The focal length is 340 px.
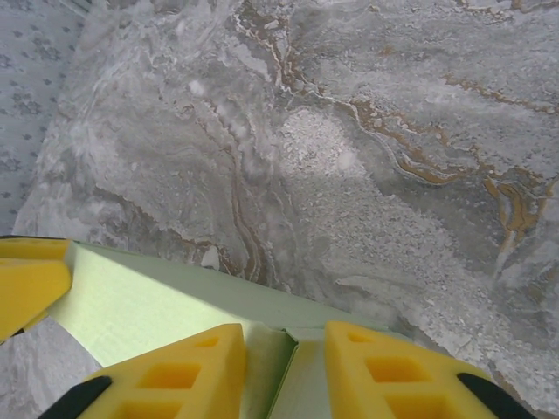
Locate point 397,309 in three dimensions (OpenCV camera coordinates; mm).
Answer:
(59, 50, 171)

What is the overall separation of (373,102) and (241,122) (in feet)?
0.380

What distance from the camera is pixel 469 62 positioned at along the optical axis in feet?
0.593

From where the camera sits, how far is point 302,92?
0.250 m

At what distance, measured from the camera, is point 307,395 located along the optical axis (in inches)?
3.72

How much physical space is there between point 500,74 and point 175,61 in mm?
327

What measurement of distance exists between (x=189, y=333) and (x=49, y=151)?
0.612 m

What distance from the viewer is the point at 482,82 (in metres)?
0.174

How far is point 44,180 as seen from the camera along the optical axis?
0.556m

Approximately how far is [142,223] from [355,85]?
23.8cm

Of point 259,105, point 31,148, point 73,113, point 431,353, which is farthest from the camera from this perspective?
point 31,148

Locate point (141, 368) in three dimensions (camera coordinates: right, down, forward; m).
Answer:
(-0.028, 0.032, 0.068)

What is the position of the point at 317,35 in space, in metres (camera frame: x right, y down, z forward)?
(0.028, -0.132, 0.256)

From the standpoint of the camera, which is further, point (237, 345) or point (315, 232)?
point (315, 232)

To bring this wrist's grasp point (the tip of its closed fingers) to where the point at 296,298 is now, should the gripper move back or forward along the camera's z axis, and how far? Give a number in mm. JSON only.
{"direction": "forward", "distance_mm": 96}

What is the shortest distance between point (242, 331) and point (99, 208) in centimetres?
37.7

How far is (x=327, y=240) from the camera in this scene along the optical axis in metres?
0.206

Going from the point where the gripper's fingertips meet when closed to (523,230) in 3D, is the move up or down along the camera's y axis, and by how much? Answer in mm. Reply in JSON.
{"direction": "up", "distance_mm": 26}

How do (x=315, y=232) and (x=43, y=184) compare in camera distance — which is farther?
(x=43, y=184)

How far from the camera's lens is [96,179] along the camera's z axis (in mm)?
431

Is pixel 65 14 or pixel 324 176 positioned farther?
pixel 65 14

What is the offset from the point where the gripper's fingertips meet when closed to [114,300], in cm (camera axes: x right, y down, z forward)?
(-6.9, 0.2, 4.6)

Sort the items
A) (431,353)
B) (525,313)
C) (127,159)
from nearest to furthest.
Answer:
(431,353)
(525,313)
(127,159)

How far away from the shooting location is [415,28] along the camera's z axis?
20.6 cm

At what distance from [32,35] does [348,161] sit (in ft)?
2.343

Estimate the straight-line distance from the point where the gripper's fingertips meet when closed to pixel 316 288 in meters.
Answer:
0.112

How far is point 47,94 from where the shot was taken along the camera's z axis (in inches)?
25.51
